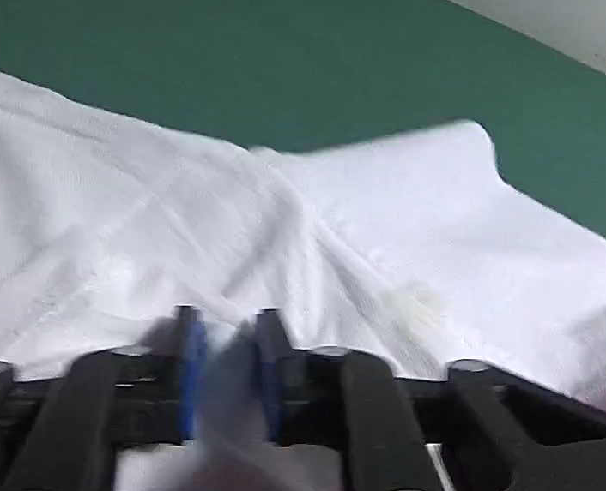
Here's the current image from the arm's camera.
point (521, 20) distance to camera:
35.7cm
spatial distance point (183, 222) to point (397, 248):
6.9cm
depth reading for point (397, 248):
20.2cm
